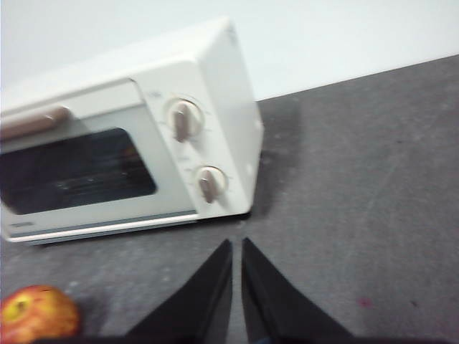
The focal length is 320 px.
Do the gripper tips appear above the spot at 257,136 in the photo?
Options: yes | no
no

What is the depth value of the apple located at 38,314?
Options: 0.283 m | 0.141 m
0.283 m

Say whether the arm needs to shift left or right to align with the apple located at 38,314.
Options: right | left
left

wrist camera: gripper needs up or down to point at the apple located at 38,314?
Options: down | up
down

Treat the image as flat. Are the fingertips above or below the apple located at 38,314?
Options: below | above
above

